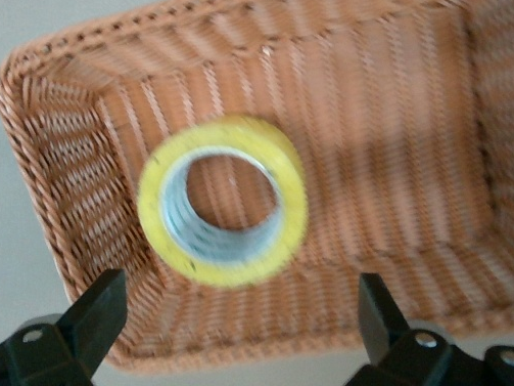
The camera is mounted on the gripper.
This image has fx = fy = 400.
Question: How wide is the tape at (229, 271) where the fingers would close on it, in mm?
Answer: It measures about 112 mm.

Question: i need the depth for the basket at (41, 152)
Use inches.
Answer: It's 10.5 in away.

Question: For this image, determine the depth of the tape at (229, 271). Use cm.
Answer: Looks like 26.8 cm.

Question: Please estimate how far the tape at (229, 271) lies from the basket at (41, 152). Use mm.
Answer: Around 151 mm, point to point.

